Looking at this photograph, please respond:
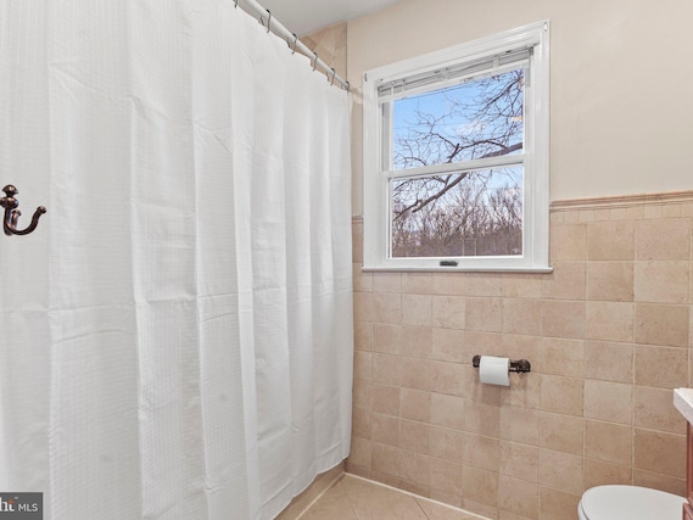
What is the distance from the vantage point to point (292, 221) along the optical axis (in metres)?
1.60

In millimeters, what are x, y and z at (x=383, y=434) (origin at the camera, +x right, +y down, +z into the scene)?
(193, 917, 1964)

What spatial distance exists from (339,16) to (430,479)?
8.05 feet

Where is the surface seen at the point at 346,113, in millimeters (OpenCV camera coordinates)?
(1, -780, 1992)

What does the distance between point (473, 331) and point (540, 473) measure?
0.64 metres

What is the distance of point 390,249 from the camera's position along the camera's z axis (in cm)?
203

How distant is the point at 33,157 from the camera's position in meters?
0.81

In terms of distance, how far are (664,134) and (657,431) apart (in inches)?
43.6

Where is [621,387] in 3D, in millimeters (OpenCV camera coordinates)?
(1068, 496, 1442)

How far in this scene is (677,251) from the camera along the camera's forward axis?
1359 millimetres

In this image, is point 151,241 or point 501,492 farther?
point 501,492

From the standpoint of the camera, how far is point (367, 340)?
201cm

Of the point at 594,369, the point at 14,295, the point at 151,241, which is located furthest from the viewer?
the point at 594,369

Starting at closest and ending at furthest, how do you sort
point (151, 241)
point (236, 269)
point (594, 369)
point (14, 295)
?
point (14, 295), point (151, 241), point (236, 269), point (594, 369)

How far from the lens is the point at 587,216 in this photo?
1.50 m

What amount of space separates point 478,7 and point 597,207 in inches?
41.9

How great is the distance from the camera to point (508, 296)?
1.65 m

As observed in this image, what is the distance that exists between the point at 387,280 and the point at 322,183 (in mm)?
606

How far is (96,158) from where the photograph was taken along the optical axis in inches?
36.1

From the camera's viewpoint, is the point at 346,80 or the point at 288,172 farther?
the point at 346,80

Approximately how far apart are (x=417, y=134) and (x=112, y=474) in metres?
1.85

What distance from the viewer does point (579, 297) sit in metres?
1.51

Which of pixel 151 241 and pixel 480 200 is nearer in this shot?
pixel 151 241
